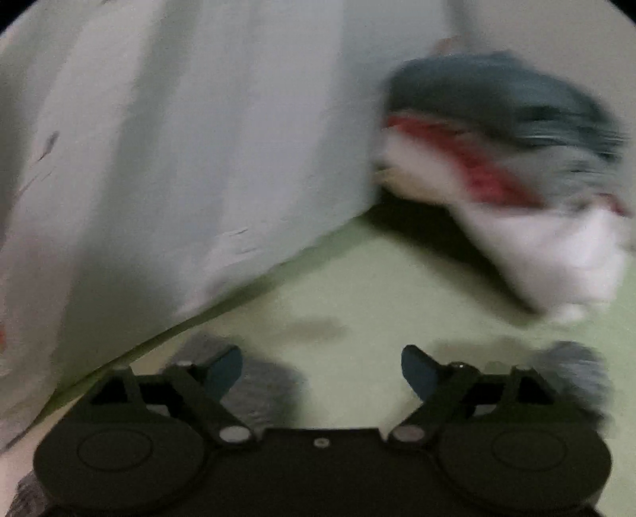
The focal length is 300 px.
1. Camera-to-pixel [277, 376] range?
33 centimetres.
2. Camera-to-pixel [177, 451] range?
5 centimetres.
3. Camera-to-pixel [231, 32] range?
18 centimetres.
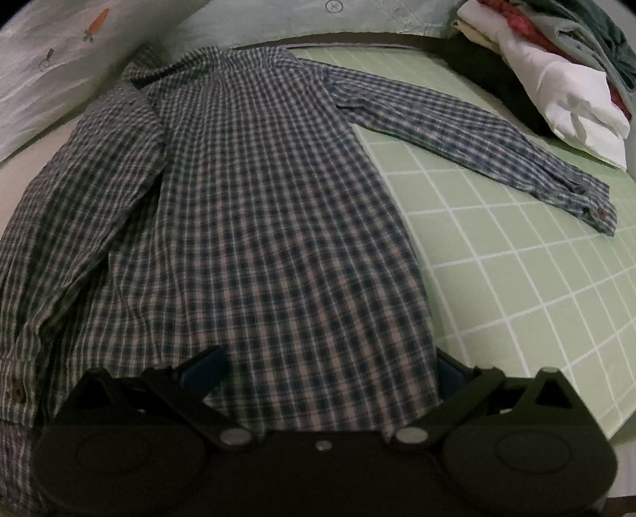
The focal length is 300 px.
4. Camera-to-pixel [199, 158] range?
23 centimetres.
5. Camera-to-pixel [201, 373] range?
10 centimetres.
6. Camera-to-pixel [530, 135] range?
29 centimetres.
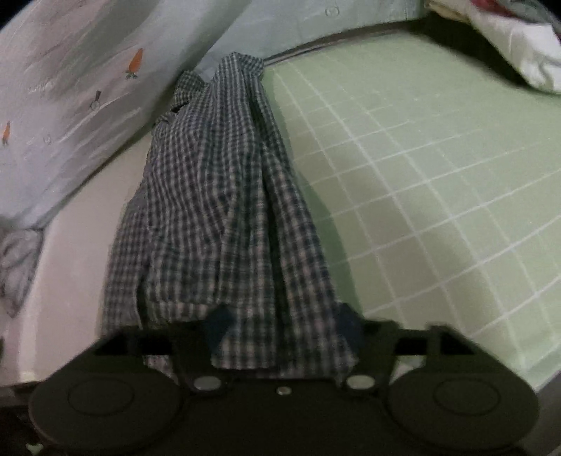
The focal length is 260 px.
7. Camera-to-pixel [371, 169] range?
23 centimetres.
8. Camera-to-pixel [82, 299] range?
27 centimetres.
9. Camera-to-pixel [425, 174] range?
20 centimetres.
